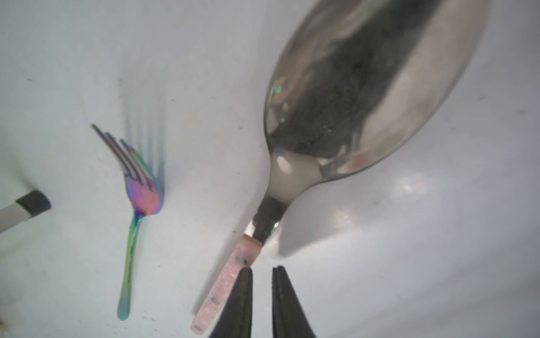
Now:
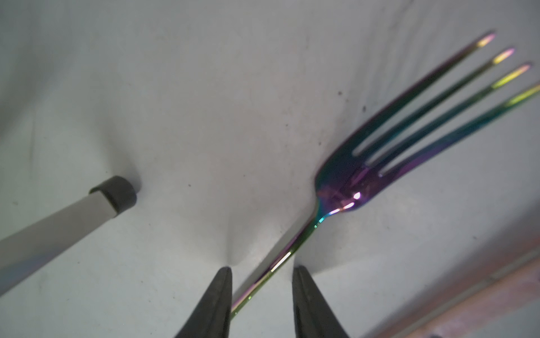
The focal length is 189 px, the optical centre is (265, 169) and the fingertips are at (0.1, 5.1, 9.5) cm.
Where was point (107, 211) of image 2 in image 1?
[22, 215]
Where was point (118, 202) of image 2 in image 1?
[31, 208]
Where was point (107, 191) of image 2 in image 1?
[21, 202]
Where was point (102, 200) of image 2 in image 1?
[18, 207]
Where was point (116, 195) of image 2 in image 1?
[29, 203]
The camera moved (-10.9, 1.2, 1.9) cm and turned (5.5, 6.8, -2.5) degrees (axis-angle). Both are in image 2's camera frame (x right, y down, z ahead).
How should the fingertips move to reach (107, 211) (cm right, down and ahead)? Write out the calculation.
Match in image 1: (22, 215)
Lens distortion: small
Corrected for the turn = (22, 215) rotated by (-5.5, -6.8, 2.5) degrees = (-61, 232)
Shift in x = -61 - 107 = -168 px
Pixels from centre = -61 - 265 = -326 px
Depth = (focal length × move right - pixels from centre × move ahead) / shift = (189 × (-10.9) - (-326) × 1.9) / (-168) = (-2060.1 - (-619.4)) / (-168) = -1440.7 / (-168) = 8.6 cm
Right of the camera = (x - centre x) × depth / focal length = (107 - 265) × 8.6 / 189 = -7.2 cm
Down from the camera = (y - centre y) × depth / focal length = (211 - 169) × 8.6 / 189 = 1.9 cm
From the fingertips = (right, down, depth) - fingertips = (-7.2, 1.9, 8.6) - (0.1, 5.1, 9.5) = (-7.3, -3.2, -0.9) cm
If I closed now, would that point be between the fingertips? no
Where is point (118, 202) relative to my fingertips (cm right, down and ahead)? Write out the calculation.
Match in image 1: (31, 208)
Lens distortion: small
Corrected for the turn = (31, 208) rotated by (-5.5, -6.8, 2.5) degrees = (-46, 223)
Shift in x = -46 - 118 = -164 px
Pixels from centre = -46 - 265 = -311 px
Depth = (focal length × move right - pixels from centre × move ahead) / shift = (189 × (-10.9) - (-311) × 1.9) / (-164) = (-2060.1 - (-590.9)) / (-164) = -1469.2 / (-164) = 9.0 cm
Right of the camera = (x - centre x) × depth / focal length = (118 - 265) × 9.0 / 189 = -7.0 cm
Down from the camera = (y - centre y) × depth / focal length = (202 - 169) × 9.0 / 189 = 1.6 cm
From the fingertips = (right, down, depth) - fingertips = (-7.0, 1.6, 9.0) - (0.1, 5.1, 9.5) = (-7.1, -3.5, -0.5) cm
If I closed now, would that point be between the fingertips? no
